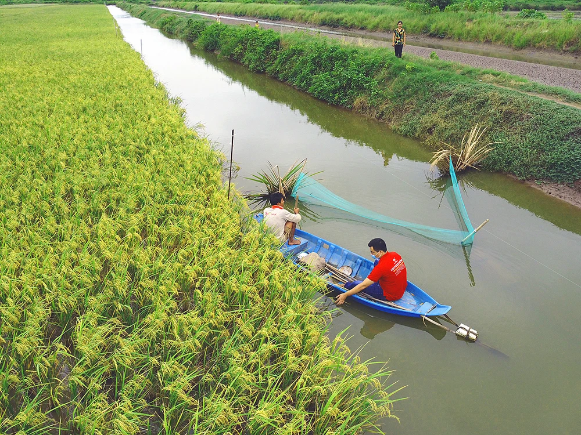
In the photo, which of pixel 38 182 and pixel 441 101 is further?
pixel 441 101

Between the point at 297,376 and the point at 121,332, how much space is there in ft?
4.36

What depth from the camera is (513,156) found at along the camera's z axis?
762 cm

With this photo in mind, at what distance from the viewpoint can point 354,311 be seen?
4.38 m

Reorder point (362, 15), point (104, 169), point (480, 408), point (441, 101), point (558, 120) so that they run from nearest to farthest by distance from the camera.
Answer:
point (480, 408), point (104, 169), point (558, 120), point (441, 101), point (362, 15)

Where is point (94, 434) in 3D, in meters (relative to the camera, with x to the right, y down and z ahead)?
(-1.11, 1.24, 2.29)

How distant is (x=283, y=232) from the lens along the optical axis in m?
4.87

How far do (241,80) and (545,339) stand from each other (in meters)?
14.0

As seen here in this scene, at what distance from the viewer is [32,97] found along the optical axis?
25.2 ft

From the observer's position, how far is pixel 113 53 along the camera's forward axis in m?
13.4

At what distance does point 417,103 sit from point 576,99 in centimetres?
323

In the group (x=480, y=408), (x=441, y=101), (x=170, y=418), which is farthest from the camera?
(x=441, y=101)

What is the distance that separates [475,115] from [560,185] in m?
2.38

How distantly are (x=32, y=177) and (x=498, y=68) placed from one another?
484 inches

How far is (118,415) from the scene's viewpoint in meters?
2.31

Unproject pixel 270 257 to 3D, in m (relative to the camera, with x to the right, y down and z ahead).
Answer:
(-0.20, 0.40, 3.99)

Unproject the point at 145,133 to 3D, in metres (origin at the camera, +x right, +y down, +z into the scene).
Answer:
(-2.32, -1.34, 6.42)

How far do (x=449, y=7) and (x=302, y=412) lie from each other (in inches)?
858

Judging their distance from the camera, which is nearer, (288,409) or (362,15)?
(288,409)

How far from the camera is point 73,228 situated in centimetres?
402

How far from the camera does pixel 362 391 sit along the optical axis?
2869 millimetres

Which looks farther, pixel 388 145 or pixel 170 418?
pixel 388 145

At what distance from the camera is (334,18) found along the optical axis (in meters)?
24.2
